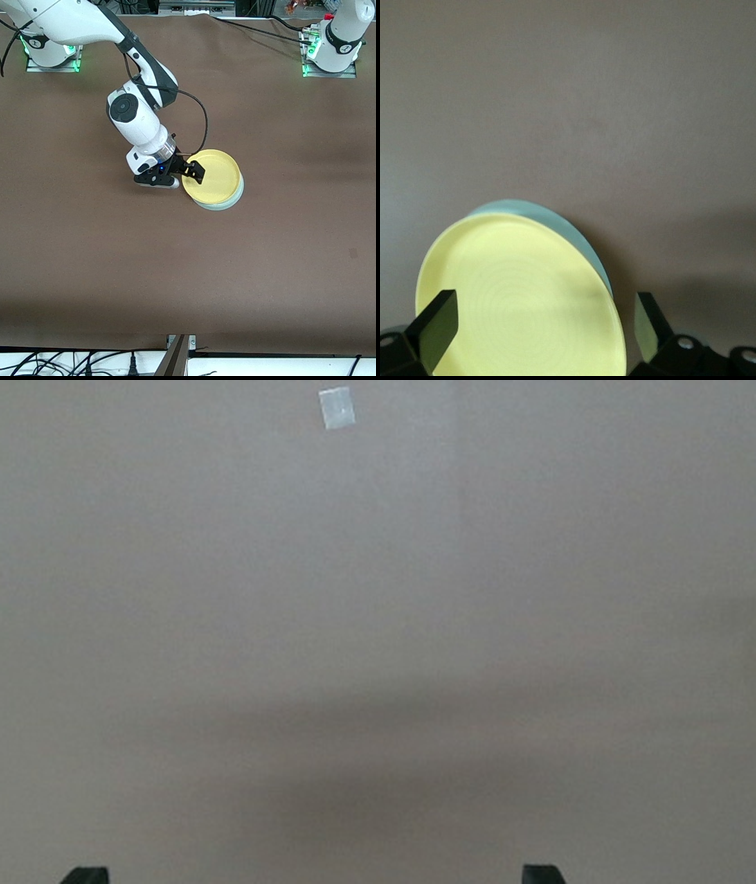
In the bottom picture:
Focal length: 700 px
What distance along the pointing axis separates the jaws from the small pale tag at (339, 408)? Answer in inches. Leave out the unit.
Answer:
15.8
